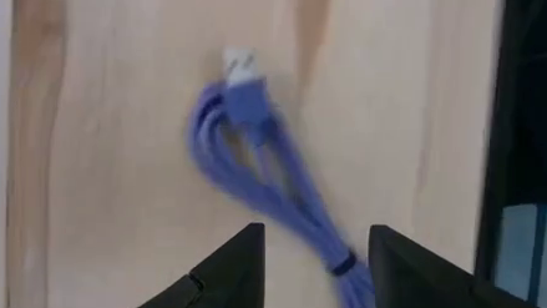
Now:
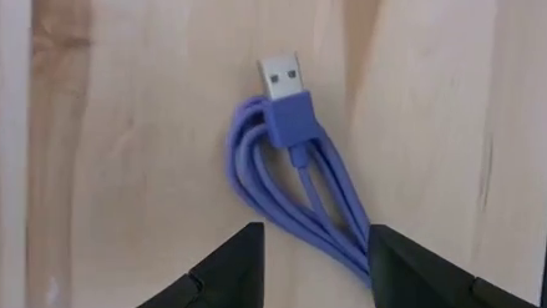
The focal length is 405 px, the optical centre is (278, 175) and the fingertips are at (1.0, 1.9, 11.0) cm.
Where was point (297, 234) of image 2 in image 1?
[259, 211]
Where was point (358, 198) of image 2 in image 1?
[311, 177]
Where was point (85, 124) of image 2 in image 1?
[60, 107]
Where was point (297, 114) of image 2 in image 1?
[254, 98]
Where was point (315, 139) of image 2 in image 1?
[271, 122]
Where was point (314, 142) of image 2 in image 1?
[270, 125]
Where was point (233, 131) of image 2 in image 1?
[196, 114]
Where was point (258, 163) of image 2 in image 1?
[219, 143]
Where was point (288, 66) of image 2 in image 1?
[246, 53]
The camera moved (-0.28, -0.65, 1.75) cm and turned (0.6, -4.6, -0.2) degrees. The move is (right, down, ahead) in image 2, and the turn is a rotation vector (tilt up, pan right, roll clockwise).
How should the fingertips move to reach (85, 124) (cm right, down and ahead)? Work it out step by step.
Same point in image 1: (60, 107)
Lens distortion: small
With the camera's turn undone = (60, 107) rotated by (-0.6, 4.6, 0.2) degrees = (101, 113)
Disparity in x = 101 - 85 = 16 px
Pixels from centre = 101 - 278 = -177 px
Depth = (focal length × move right - pixels from centre × move ahead) / disparity = (405 × (-0.28) - (-177) × 1.75) / 16 = (-113.4 - (-309.75)) / 16 = 196.35 / 16 = 12.3 cm
Right of the camera = (x - centre x) × depth / focal length = (85 - 278) × 12.3 / 405 = -5.9 cm
Down from the camera = (y - centre y) × depth / focal length = (124 - 175) × 12.3 / 405 = -1.5 cm
Offset = (right, down, depth) - fingertips = (-5.9, -1.5, 12.3) - (1.0, 1.9, 11.0) = (-6.9, -3.4, 1.3) cm
Between the fingers? no
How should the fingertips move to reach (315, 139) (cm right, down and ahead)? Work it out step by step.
Same point in image 1: (271, 122)
Lens distortion: small
With the camera's turn undone = (271, 122) rotated by (-0.6, 4.6, 0.2) degrees = (304, 126)
Disparity in y = 126 - 139 = -13 px
Pixels from centre = 126 - 175 = -49 px
Depth = (focal length × move down - pixels from centre × move ahead) / disparity = (405 × (-0.65) - (-49) × 1.75) / (-13) = (-263.25 - (-85.75)) / (-13) = -177.5 / (-13) = 13.7 cm
Right of the camera = (x - centre x) × depth / focal length = (315 - 278) × 13.7 / 405 = 1.3 cm
Down from the camera = (y - centre y) × depth / focal length = (139 - 175) × 13.7 / 405 = -1.2 cm
Offset = (right, down, depth) - fingertips = (1.3, -1.2, 13.7) - (1.0, 1.9, 11.0) = (0.3, -3.1, 2.7) cm
Between the fingers? no
